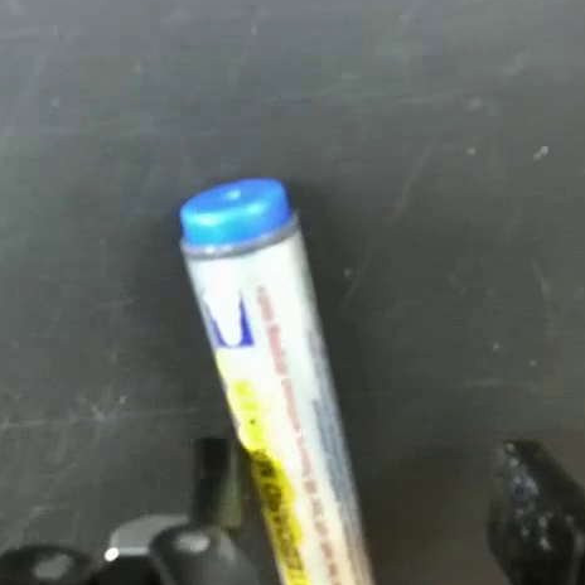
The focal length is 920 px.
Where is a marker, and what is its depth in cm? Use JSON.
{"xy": [288, 419], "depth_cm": 15.1}
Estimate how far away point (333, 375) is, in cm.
16.9
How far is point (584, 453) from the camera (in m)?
0.18
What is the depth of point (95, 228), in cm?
15.4
